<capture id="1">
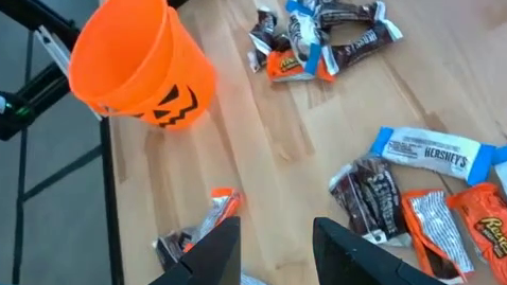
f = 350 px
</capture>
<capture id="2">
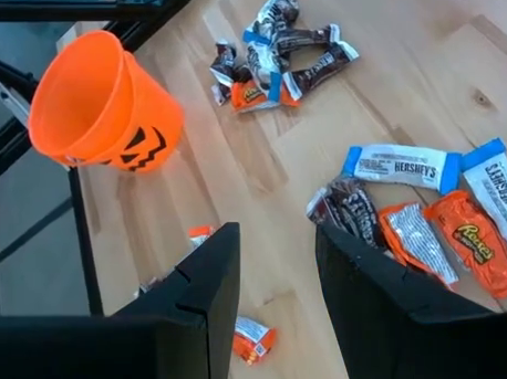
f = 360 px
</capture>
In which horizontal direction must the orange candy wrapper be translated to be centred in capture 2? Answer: left
